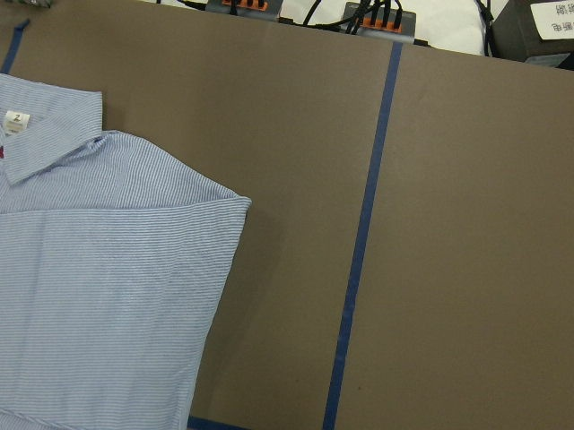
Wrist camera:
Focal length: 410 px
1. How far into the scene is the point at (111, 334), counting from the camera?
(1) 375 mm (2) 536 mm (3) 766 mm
(1)
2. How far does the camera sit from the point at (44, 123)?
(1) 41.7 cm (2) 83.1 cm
(1)
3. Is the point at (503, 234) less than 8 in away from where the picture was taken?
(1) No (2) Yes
(1)
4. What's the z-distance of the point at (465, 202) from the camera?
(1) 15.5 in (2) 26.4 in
(1)
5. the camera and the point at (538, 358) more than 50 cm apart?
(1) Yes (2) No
(2)
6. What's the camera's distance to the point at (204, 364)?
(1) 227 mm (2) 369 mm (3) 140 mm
(2)
